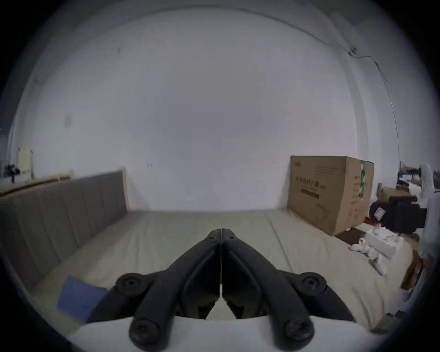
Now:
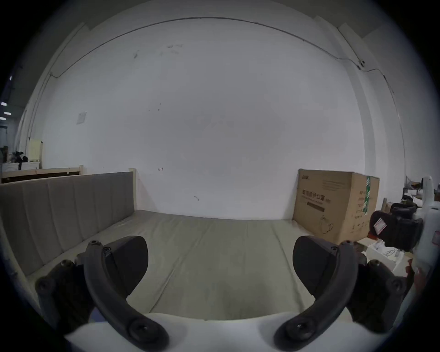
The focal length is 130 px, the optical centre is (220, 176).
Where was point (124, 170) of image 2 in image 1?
[113, 169]
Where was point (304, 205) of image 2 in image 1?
[298, 193]
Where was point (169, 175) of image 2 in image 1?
[159, 171]
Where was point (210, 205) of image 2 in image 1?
[202, 199]
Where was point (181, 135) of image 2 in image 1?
[167, 130]
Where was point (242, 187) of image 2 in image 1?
[234, 178]
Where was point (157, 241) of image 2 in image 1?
[151, 240]
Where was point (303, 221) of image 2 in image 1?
[299, 208]
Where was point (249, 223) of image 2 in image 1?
[244, 214]
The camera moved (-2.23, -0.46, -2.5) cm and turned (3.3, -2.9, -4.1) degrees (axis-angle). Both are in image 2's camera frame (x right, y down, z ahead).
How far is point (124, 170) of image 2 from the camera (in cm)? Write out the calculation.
Same point in image 1: (113, 169)
Lens distortion: too large to triangulate
Depth by eye ≈ 103.3 cm
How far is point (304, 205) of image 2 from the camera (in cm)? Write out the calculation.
Same point in image 1: (298, 193)
Lens distortion: too large to triangulate
Depth by eye ≈ 97.4 cm
